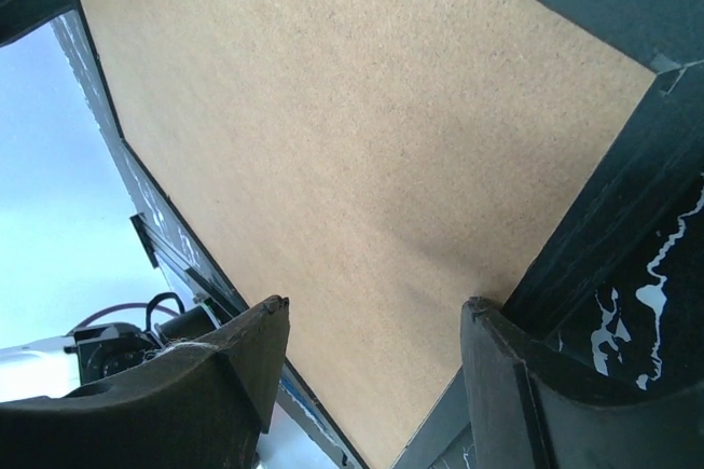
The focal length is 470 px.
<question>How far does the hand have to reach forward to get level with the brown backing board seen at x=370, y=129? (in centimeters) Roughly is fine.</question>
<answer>5cm.</answer>
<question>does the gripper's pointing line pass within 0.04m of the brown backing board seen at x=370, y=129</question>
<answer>Yes.</answer>
